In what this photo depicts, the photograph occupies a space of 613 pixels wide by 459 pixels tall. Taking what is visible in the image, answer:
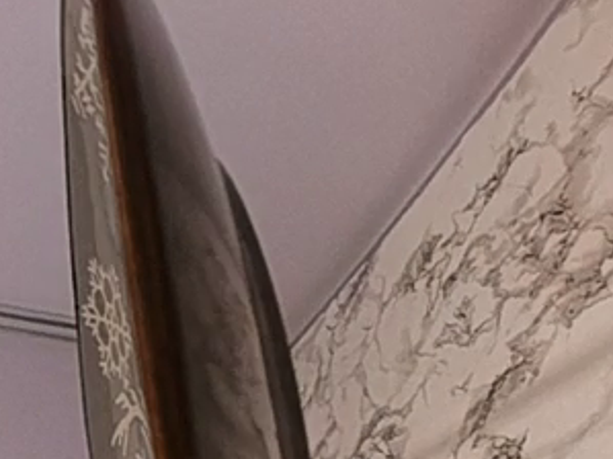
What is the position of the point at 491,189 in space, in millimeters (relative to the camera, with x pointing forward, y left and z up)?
(572, -153, 32)

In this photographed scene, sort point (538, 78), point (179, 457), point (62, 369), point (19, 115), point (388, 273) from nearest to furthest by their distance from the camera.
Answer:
point (179, 457), point (538, 78), point (19, 115), point (388, 273), point (62, 369)

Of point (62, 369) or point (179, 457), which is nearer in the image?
point (179, 457)

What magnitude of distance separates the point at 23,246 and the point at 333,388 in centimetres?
41.7

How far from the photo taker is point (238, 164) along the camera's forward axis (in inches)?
27.47

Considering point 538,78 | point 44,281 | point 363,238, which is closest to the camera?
point 538,78

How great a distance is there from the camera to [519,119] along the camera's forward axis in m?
0.55

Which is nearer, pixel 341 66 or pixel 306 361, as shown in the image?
pixel 341 66

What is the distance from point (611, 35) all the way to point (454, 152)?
0.22 m

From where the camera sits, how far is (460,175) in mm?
626

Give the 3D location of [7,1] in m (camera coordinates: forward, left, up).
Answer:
(0.514, 0.240, 0.184)

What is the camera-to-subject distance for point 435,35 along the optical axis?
56.2cm

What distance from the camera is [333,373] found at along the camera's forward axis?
842mm

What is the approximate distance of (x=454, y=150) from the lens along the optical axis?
2.107 ft

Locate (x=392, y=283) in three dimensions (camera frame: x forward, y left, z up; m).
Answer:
(0.728, -0.089, -0.056)

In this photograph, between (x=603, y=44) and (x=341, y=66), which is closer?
(x=603, y=44)

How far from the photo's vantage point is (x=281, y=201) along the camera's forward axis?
2.458 feet

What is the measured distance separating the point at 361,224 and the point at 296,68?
0.24 meters

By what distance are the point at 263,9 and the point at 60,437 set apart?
2.206ft

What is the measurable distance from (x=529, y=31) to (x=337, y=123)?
19.9 cm

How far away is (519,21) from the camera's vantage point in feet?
1.78

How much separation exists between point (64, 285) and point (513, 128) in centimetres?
62.9

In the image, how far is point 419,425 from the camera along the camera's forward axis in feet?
2.03
